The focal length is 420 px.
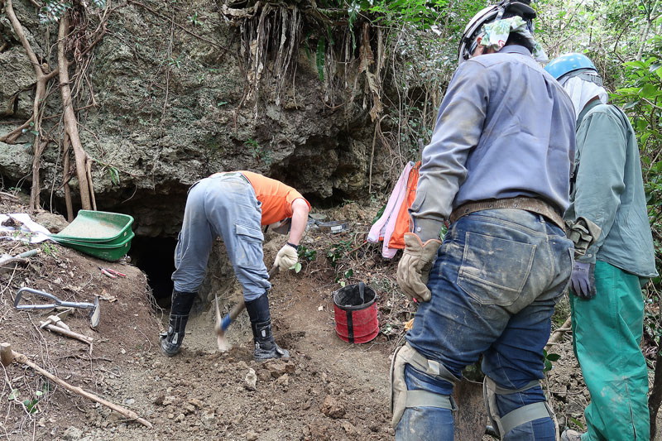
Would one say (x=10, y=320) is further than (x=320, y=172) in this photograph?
No

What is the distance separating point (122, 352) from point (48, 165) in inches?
102

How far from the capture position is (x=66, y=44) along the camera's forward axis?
4.43m

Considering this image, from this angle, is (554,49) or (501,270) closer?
(501,270)

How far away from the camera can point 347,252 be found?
4.70 meters

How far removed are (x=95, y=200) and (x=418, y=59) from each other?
4109 millimetres

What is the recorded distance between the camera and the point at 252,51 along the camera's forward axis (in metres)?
4.62

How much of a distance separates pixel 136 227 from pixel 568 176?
511 cm

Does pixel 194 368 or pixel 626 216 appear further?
pixel 194 368

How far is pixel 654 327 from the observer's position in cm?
320

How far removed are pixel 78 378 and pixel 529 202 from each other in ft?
8.82

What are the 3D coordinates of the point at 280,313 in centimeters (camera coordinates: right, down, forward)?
(-50, 94, 419)

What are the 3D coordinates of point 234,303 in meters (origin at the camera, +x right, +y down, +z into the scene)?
(-1.02, 0.87, 4.42)

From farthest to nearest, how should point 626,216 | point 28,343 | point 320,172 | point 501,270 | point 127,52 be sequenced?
point 320,172, point 127,52, point 28,343, point 626,216, point 501,270

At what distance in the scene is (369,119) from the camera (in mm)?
5656

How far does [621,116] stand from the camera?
2035mm

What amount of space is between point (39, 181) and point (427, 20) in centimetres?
451

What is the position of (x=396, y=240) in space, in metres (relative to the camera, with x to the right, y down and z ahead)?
(0.68, 0.20, 4.31)

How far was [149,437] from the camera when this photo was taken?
227cm

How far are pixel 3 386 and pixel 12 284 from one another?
1047 millimetres

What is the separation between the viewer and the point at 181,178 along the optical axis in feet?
15.9

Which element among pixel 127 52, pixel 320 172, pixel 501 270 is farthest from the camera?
pixel 320 172

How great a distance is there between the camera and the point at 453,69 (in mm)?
4660
